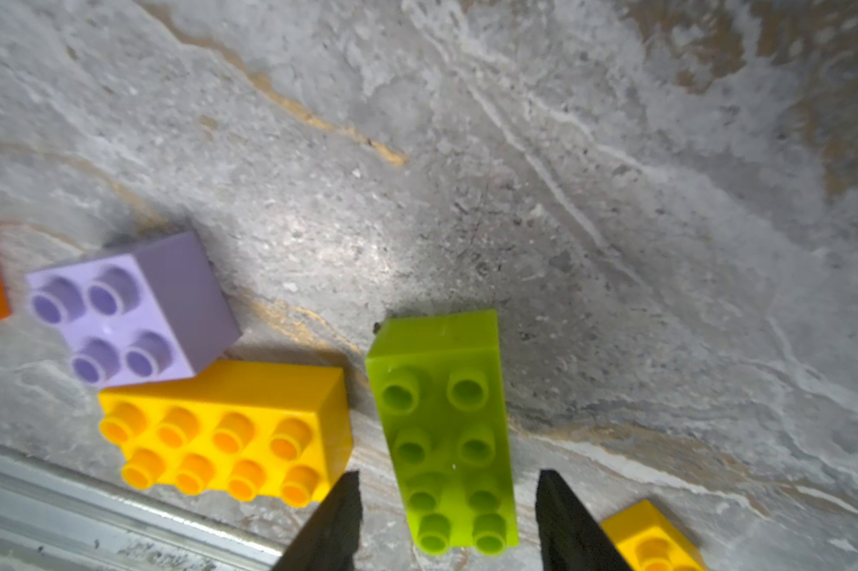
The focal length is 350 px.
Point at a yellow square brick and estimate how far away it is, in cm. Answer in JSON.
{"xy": [245, 431], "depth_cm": 9.5}
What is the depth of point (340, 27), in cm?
7.6
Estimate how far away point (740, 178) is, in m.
0.08
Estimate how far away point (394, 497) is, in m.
0.13
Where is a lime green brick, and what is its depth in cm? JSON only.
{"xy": [434, 356], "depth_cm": 8.0}
